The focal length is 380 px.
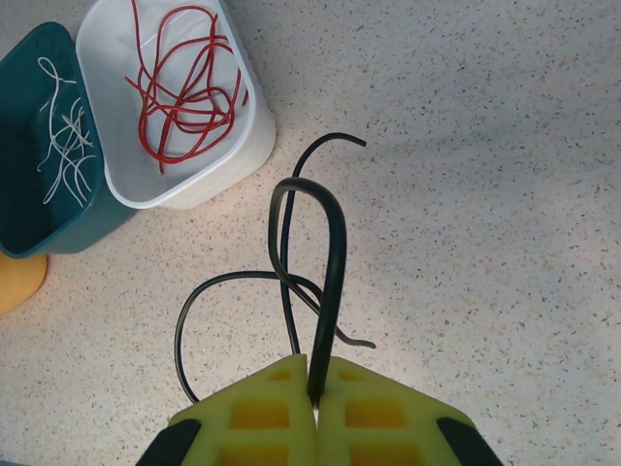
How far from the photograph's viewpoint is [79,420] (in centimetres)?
39.8

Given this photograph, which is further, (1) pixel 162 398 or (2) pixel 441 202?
(1) pixel 162 398

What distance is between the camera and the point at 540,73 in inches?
11.21

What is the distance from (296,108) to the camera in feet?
1.175

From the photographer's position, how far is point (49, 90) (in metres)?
0.474

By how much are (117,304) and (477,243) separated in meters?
0.358

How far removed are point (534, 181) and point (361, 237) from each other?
0.135 metres

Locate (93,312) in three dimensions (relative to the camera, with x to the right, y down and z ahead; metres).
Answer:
(-0.240, 0.083, 0.414)

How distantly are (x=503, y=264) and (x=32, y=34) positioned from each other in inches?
20.79

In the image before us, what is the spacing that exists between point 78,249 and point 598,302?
0.471 m

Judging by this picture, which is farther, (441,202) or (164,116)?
(164,116)

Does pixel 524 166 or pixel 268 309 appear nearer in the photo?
pixel 524 166

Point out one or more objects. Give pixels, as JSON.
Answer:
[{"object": "thin red cable", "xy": [184, 97]}]

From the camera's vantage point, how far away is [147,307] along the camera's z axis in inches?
15.28

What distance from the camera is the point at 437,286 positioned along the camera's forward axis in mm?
289

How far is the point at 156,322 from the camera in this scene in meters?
0.380

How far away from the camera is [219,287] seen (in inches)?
14.15

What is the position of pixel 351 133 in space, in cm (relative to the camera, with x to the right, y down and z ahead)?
(3.5, -9.1, 33.4)
